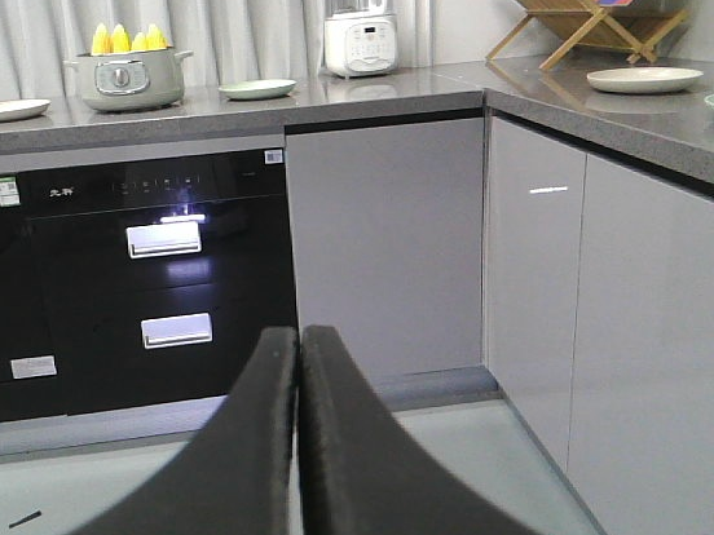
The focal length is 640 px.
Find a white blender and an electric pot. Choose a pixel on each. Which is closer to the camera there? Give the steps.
White blender: at (358, 32), depth ≈ 181.1 cm
Electric pot: at (137, 79), depth ≈ 147.4 cm
Depths: 147.4 < 181.1
Closer: electric pot
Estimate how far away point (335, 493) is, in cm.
6.8
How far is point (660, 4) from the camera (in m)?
1.741
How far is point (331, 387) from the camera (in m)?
0.093
